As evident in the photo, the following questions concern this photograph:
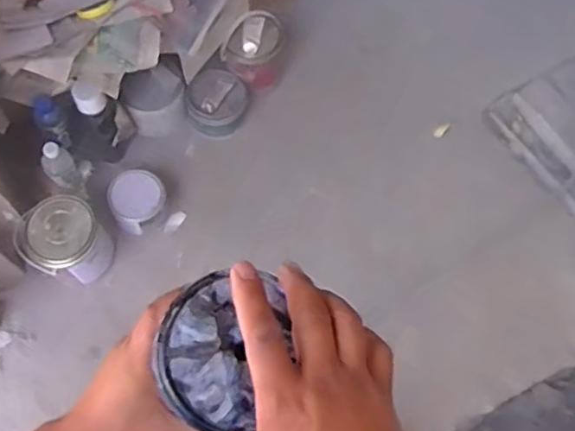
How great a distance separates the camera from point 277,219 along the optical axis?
1.54m

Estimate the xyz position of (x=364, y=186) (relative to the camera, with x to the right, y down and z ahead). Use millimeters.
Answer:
(197, -75, 1600)

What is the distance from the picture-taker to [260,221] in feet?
5.04

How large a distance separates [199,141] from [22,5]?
494mm

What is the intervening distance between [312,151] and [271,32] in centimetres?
32.3

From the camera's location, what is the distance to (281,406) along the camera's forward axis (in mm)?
311

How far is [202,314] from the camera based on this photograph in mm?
366

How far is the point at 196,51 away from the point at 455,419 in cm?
102.3

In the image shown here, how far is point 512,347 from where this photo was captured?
1.43m

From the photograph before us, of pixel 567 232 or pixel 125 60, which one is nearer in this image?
pixel 125 60

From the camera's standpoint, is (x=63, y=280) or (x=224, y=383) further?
(x=63, y=280)

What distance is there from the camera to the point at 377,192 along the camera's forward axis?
1.60 meters

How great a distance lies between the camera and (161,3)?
133.0cm

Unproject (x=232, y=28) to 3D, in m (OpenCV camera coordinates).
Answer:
(-0.137, -0.463, 1.549)

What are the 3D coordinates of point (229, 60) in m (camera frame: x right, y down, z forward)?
(-0.148, -0.394, 1.597)

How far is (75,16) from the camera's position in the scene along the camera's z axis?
4.290 feet

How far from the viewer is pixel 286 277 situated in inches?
14.91

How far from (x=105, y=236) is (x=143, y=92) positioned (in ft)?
1.26

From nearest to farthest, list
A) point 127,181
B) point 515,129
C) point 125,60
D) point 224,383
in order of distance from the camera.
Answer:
point 224,383, point 125,60, point 127,181, point 515,129

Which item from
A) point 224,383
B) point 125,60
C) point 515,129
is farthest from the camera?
point 515,129

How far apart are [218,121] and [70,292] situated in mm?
553

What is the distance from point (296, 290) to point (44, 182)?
1375 mm

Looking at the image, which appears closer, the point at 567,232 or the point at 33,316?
the point at 33,316
